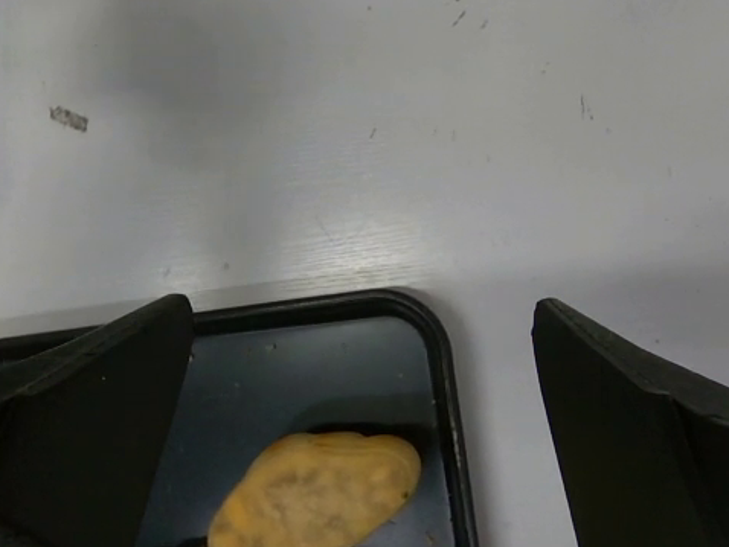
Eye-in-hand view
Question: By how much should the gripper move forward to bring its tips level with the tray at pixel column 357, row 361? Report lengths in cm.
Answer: 8.2

